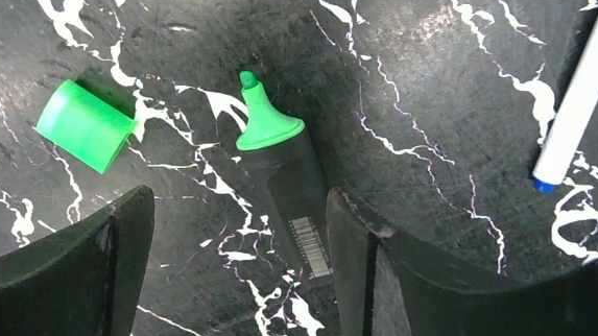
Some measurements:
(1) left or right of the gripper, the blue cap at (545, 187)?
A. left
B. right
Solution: B
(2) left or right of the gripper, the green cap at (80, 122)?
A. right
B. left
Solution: B
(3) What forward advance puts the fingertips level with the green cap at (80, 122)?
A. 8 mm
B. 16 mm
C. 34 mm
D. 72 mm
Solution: C
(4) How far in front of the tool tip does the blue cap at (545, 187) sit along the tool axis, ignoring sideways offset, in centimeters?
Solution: 1.3 cm
